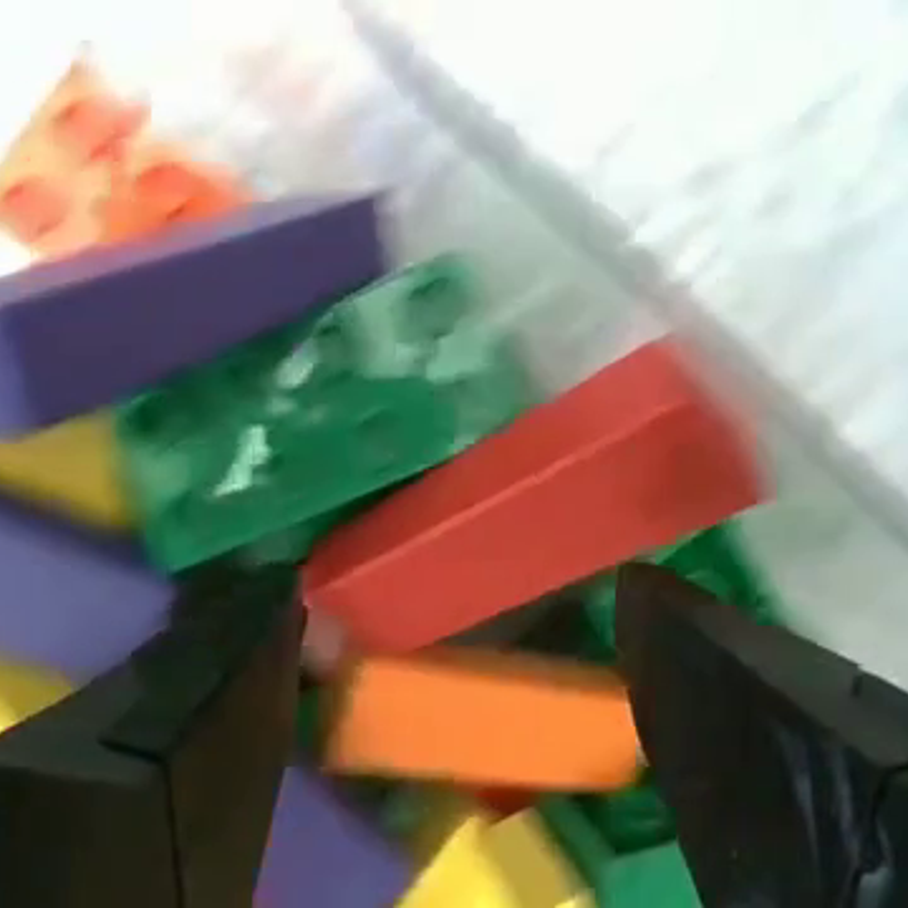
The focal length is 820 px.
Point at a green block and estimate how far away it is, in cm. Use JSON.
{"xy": [344, 402], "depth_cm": 13.6}
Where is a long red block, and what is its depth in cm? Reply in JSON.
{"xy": [619, 467], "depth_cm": 12.1}
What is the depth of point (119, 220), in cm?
14.7
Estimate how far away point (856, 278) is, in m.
0.209
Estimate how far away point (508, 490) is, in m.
0.126
